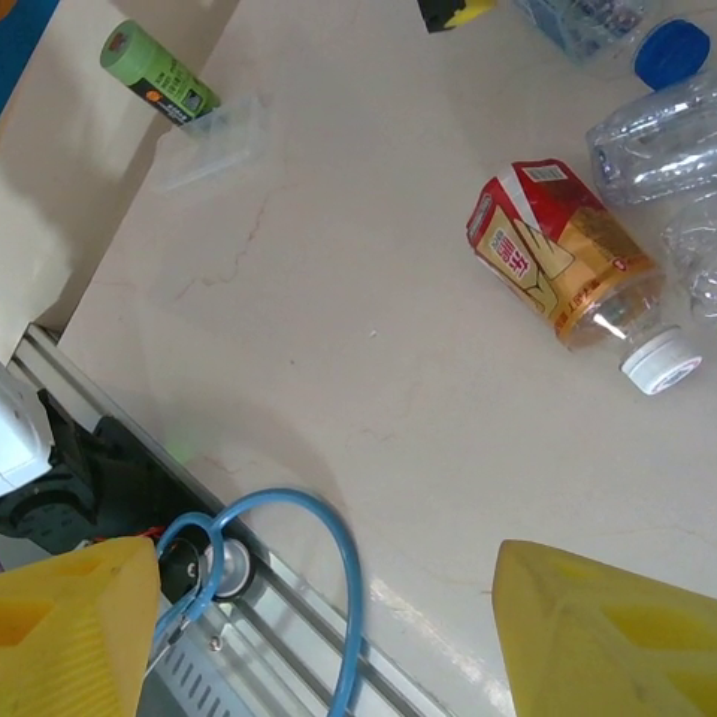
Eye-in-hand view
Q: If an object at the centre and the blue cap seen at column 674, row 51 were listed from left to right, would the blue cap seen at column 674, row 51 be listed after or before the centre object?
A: after
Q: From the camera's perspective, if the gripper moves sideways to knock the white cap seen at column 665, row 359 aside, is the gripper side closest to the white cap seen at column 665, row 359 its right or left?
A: right
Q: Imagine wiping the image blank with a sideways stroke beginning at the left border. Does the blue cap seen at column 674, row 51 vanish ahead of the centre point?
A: no
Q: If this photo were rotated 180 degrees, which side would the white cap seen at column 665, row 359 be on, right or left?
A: left
